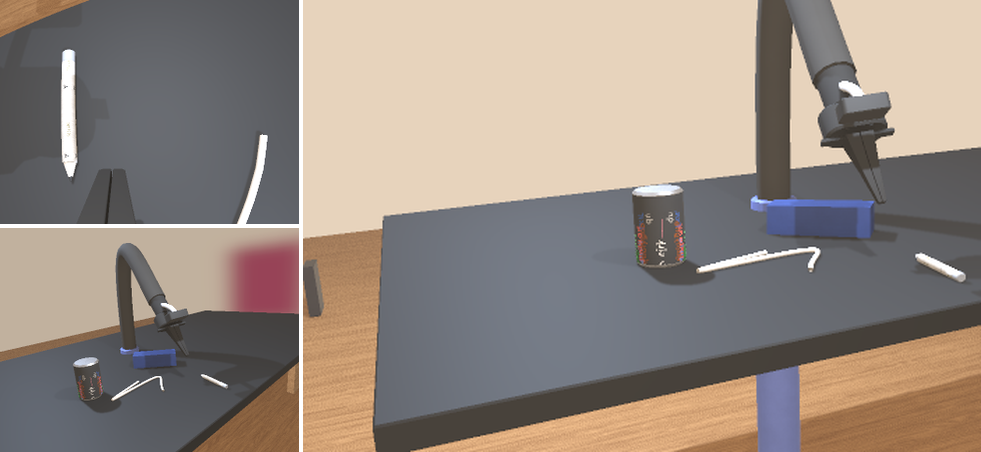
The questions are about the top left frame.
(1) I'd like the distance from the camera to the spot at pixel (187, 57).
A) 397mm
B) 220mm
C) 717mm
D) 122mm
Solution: B
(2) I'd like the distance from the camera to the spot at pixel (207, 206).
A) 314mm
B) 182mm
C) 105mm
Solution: B
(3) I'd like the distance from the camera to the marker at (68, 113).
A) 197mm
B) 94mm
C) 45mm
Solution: A
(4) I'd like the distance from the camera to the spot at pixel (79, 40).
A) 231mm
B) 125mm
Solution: A
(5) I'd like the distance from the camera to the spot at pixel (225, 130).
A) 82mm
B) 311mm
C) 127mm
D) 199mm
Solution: D
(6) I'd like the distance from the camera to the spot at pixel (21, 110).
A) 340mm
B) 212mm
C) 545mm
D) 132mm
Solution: B
